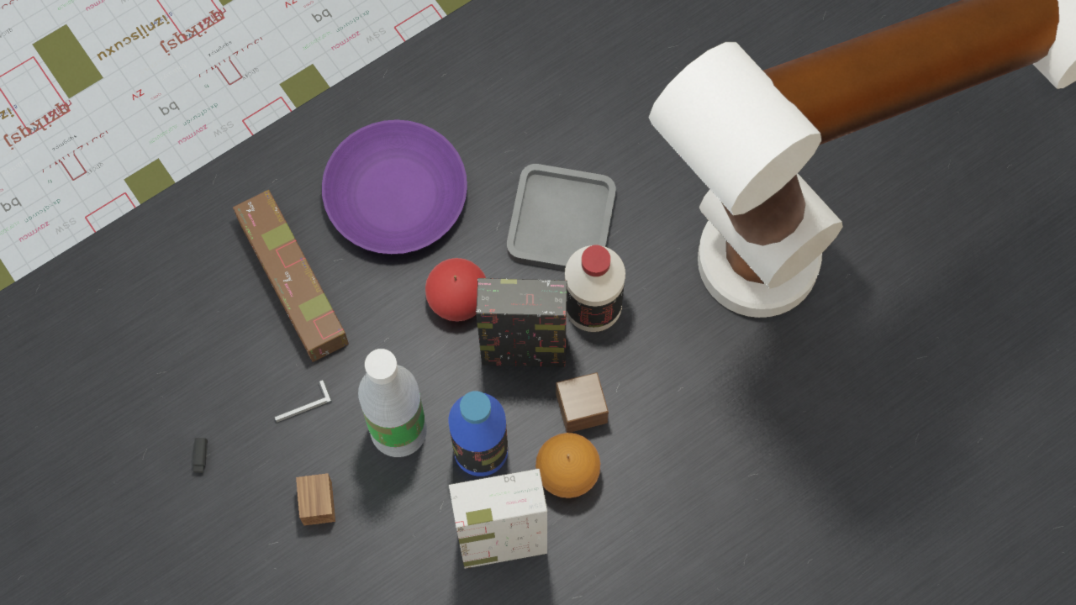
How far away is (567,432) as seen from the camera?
80.12 inches

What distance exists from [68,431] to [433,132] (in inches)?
20.06

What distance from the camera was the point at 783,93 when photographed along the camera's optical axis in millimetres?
1626

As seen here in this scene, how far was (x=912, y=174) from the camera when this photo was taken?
7.012 feet

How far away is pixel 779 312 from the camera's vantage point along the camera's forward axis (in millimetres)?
2071

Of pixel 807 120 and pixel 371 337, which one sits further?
pixel 371 337

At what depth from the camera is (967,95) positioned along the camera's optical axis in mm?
2169

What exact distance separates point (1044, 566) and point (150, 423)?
949 mm

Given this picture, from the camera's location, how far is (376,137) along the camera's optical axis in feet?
7.010

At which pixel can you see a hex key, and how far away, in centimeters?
[308, 406], 204.5 centimeters

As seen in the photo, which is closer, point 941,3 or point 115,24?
point 941,3

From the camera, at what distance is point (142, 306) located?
2090mm

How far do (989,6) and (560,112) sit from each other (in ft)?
1.892

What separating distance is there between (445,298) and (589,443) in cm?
21.7

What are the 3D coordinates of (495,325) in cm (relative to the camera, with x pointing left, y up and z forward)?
(4.3, -2.3, 194.0)

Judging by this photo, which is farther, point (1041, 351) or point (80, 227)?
point (80, 227)

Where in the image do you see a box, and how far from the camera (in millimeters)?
(291,276), 2059 millimeters

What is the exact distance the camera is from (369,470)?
6.652ft

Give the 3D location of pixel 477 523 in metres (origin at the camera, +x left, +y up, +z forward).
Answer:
(0.057, -0.209, 1.814)
